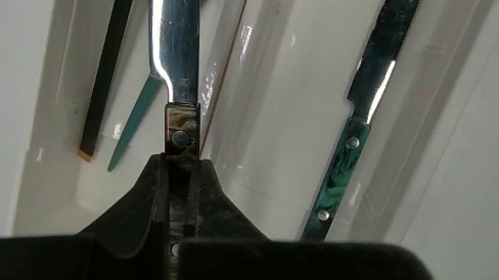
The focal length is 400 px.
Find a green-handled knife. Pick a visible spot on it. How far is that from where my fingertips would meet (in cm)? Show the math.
Where the fingertips would meet: at (184, 161), depth ≈ 14.9 cm
Green-handled knife: at (400, 5), depth ≈ 20.2 cm
Ahead = object depth − fingertip depth = 20.2 − 14.9 = 5.3 cm
Right of the fingertips ≈ 10.8 cm
Down from the fingertips ≈ -7.3 cm
Straight-line distance = √(ahead² + right² + down²) = √(5.3² + 10.8² + (-7.3)²) = 14.1 cm
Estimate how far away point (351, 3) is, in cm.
20.9
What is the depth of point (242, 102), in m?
0.219
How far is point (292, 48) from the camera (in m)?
0.221
